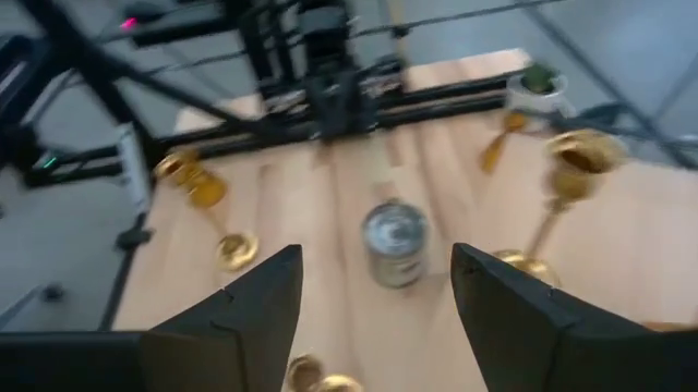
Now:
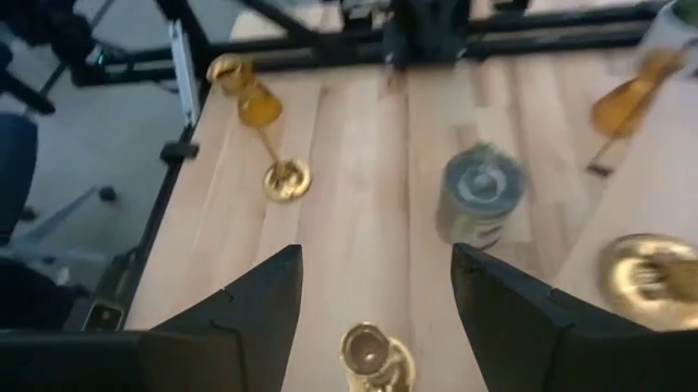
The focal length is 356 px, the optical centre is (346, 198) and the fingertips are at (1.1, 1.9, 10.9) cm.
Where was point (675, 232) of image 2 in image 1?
[528, 246]
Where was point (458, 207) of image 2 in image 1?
[378, 252]
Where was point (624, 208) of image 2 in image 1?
[491, 227]
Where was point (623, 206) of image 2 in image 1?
[489, 225]
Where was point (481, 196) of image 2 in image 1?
[395, 240]
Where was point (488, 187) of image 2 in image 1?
[400, 232]
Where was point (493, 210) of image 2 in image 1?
[407, 251]
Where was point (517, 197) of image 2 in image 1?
[424, 237]
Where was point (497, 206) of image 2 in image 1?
[409, 247]
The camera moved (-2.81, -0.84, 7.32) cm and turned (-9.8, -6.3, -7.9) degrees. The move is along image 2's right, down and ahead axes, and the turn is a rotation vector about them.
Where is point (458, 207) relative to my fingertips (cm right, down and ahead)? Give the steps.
In image 1: (378, 252)
Lens distortion: small
Without the rotation = (378, 252) rotated by (9.8, 6.3, 7.9) degrees = (414, 198)
Disparity in x = 414 - 458 = -44 px
Pixels from centre = 414 - 346 = 68 px
Depth = (focal length * move right - pixels from centre * move ahead) / disparity = (356 * (-2.81) - 68 * 7.32) / (-44) = (-1000.36 - 497.76) / (-44) = -1498.12 / (-44) = 34.0 cm
Right of the camera = (x - centre x) * depth / focal length = (458 - 346) * 34.0 / 356 = 10.7 cm
Down from the camera = (y - centre y) * depth / focal length = (207 - 198) * 34.0 / 356 = 0.9 cm
From the fingertips = (right, down, depth) - fingertips = (10.7, 0.9, 34.0) - (1.1, 1.9, 10.9) = (9.6, -1.0, 23.1) cm
Is that point where the fingertips would close? no
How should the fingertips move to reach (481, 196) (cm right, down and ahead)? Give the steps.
In image 1: (395, 240)
Lens distortion: small
Without the rotation = (395, 240) rotated by (9.8, 6.3, 7.9) degrees = (433, 188)
Disparity in x = 433 - 481 = -48 px
Pixels from centre = 433 - 346 = 87 px
Depth = (focal length * move right - pixels from centre * move ahead) / disparity = (356 * (-2.81) - 87 * 7.32) / (-48) = (-1000.36 - 636.84) / (-48) = -1637.2 / (-48) = 34.1 cm
Right of the camera = (x - centre x) * depth / focal length = (481 - 346) * 34.1 / 356 = 12.9 cm
Down from the camera = (y - centre y) * depth / focal length = (196 - 198) * 34.1 / 356 = -0.2 cm
From the fingertips = (right, down, depth) - fingertips = (12.9, -0.2, 34.1) - (1.1, 1.9, 10.9) = (11.8, -2.1, 23.2) cm
Is that point where the fingertips would close? no
